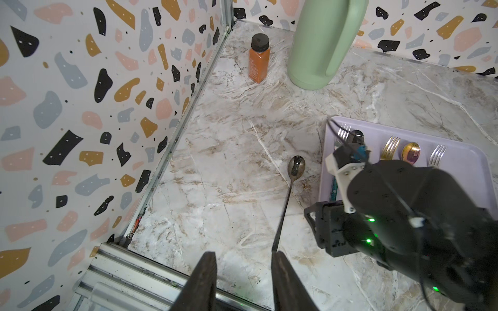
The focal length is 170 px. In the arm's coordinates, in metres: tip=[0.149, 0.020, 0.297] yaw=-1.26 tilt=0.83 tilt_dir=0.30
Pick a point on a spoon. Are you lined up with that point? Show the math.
Spoon: at (295, 166)
Spot straight below the gripper: (245, 237)
Offset right in the picture ~ 0.114 m
Offset up in the picture ~ 0.140 m
Picture right, in the arm's axes = (cos(yaw), sin(yaw)) = (cos(-1.26), sin(-1.26)) = (0.306, -0.952)
Picture up, in the arm's axes = (-sin(yaw), cos(yaw)) = (0.952, 0.306)
Move = offset right * picture right + offset up * picture up = 0.114 * (0.306, -0.952) + 0.140 * (0.952, 0.306) = (0.168, -0.066) m
New position = tip + move = (0.149, 0.020) + (0.168, -0.066) = (0.317, -0.046) m
Distance to move = sqrt(0.168**2 + (-0.066)**2) = 0.180 m
Lined up (within 0.02 m)? 0.180 >= 0.02, so no
